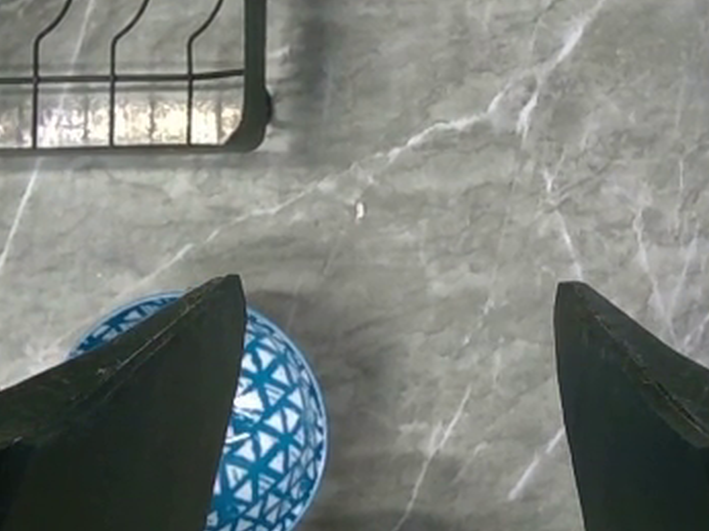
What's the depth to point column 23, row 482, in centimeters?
approximately 7.4 centimeters
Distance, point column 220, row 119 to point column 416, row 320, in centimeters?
approximately 13.4 centimeters
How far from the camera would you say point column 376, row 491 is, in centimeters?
approximately 40.0 centimeters
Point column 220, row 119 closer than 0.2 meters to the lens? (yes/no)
no
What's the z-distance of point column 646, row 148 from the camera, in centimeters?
approximately 37.1 centimeters
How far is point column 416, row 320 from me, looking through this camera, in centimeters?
approximately 39.0 centimeters
